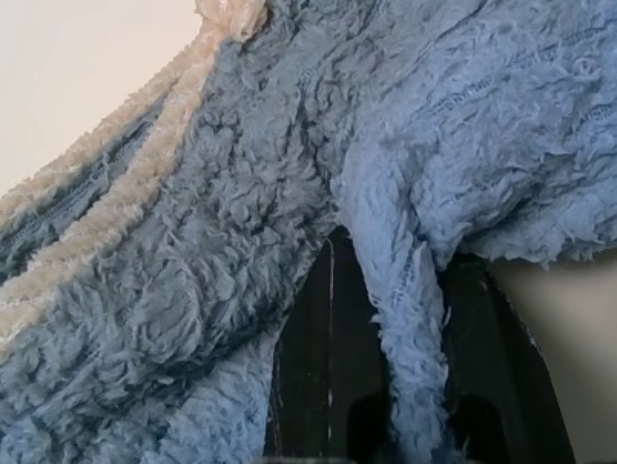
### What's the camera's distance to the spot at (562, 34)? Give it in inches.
About 3.7 in.

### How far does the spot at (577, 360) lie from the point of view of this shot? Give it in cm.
Roughly 11.7 cm.

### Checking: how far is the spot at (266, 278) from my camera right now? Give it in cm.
Estimated at 10.6 cm.

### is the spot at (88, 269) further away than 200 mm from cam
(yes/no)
no

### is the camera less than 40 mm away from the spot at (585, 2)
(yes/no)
no

